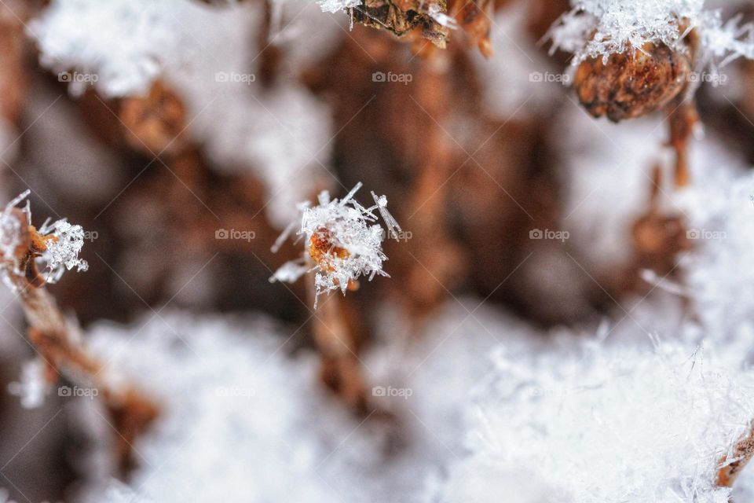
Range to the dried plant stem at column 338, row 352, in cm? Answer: About 7.5 cm.
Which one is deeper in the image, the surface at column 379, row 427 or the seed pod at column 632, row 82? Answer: The surface at column 379, row 427.
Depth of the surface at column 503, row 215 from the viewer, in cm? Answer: About 8.7 cm.
